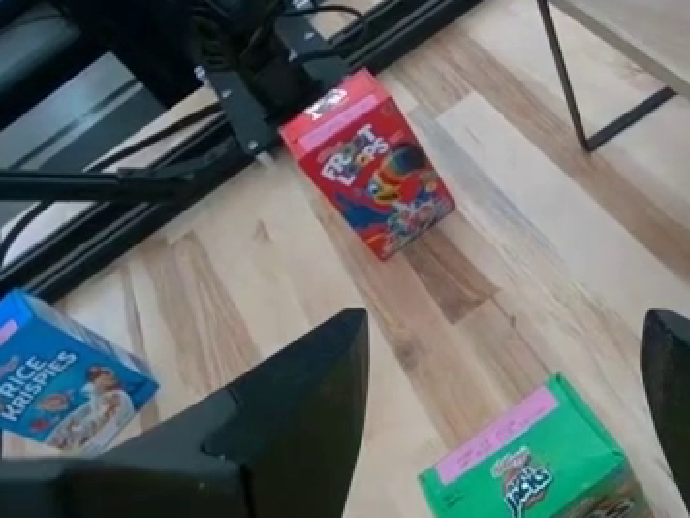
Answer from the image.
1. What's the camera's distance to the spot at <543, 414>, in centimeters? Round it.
That's 24 centimeters.
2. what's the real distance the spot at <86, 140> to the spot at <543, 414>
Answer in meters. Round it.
Just about 2.44 meters.
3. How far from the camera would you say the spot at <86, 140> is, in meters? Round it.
It's 2.41 meters away.
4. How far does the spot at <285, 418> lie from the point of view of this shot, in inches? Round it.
The camera is 3 inches from the spot at <285, 418>.
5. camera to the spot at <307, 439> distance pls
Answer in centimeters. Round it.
I'd say 8 centimeters.
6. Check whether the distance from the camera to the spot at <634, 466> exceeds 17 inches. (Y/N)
N.
